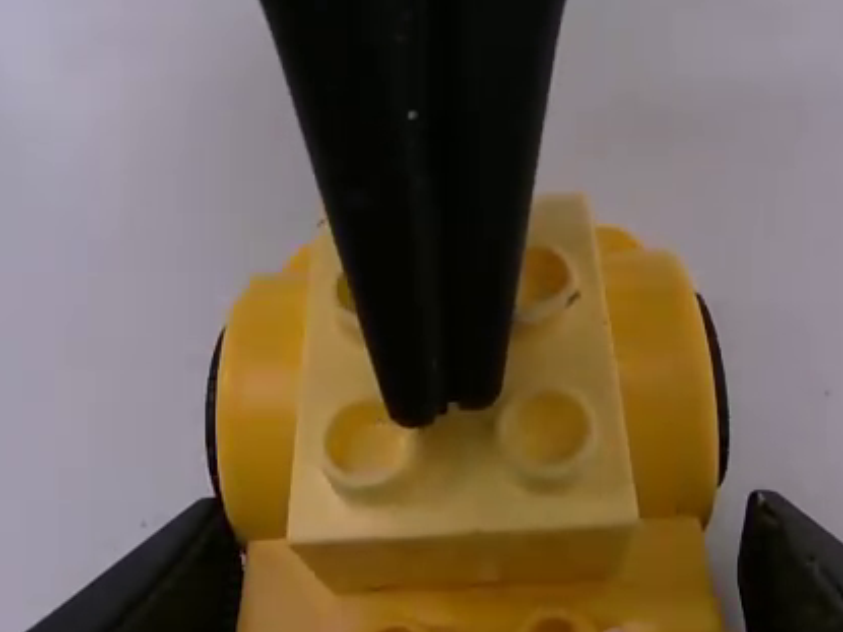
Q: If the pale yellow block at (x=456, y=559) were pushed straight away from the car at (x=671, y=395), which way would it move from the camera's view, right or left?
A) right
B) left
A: B
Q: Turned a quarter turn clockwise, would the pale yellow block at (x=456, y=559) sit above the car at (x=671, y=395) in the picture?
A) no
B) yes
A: B
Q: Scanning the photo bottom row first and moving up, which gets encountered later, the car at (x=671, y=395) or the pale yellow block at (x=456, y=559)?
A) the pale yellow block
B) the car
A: B
